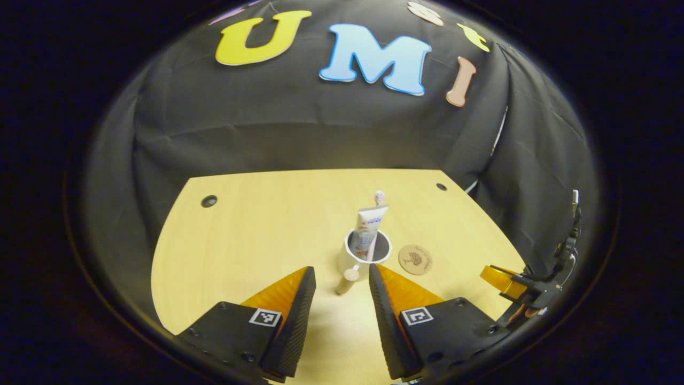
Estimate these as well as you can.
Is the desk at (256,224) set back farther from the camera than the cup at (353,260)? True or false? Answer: True.
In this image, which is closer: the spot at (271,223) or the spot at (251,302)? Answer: spot at (251,302)
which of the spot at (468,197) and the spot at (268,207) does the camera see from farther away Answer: spot at (468,197)
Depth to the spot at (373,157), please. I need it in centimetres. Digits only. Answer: 70.5
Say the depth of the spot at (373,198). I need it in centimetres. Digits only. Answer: 55.3
